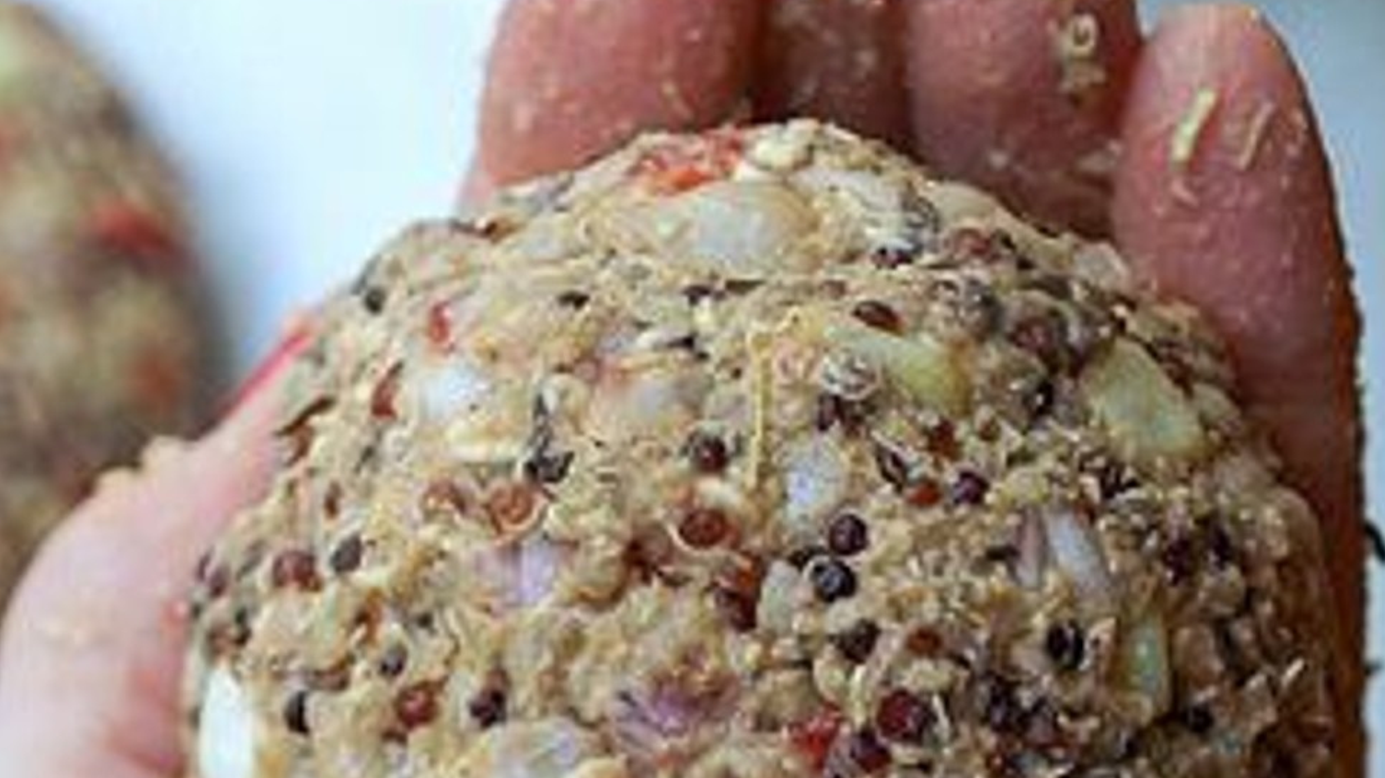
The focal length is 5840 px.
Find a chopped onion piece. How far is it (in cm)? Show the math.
Location: (729, 226)
Edge pixels: (634, 226), (815, 226)
Span in the image = 815 - 634 = 181 px
Physical span ≈ 1.1 cm
Distance from the camera = focal length * physical span / span in the image = 5840 * 1.1 / 181 = 35.5 cm
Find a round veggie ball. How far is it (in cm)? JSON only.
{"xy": [773, 715], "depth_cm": 33.7}
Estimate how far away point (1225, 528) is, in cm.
35.0
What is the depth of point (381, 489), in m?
0.349
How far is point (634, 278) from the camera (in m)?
0.348
